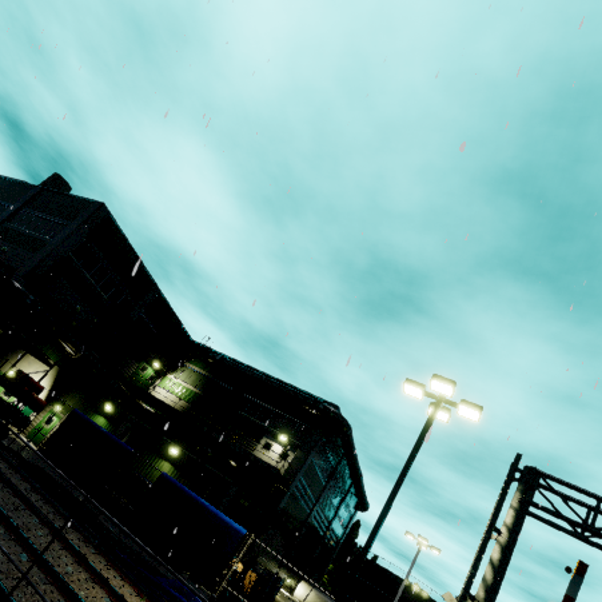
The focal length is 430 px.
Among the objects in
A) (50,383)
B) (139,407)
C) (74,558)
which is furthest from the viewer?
(139,407)

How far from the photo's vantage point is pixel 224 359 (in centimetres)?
3631

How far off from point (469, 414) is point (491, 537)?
3.53m

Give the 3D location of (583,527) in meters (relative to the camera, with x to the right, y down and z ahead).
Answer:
(7.07, 5.84, 11.10)

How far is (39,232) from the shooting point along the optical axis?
28884 mm

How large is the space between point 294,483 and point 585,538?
21.3 meters

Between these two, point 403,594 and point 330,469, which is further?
point 403,594

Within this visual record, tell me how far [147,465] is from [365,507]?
100 ft

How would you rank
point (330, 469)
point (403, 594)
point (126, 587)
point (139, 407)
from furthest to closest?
point (403, 594) → point (330, 469) → point (139, 407) → point (126, 587)

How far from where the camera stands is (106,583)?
8979 mm

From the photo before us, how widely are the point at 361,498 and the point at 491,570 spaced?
35.6 metres

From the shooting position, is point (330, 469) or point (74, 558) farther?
point (330, 469)

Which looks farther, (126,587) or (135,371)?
(135,371)

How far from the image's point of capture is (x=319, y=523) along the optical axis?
39.1 m

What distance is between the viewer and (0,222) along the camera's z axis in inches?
1201

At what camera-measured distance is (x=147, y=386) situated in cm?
3366

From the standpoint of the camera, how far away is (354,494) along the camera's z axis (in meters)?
43.7

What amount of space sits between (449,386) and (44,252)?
25455mm

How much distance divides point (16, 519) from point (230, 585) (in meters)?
13.8

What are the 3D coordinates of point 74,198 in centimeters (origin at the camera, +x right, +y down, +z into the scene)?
(-1691, -737, 3080)

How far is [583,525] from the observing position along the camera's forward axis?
439 inches

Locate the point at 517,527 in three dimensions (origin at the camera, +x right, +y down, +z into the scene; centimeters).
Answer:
(570, 616, 1153)

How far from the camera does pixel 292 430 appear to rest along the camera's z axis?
32654 millimetres
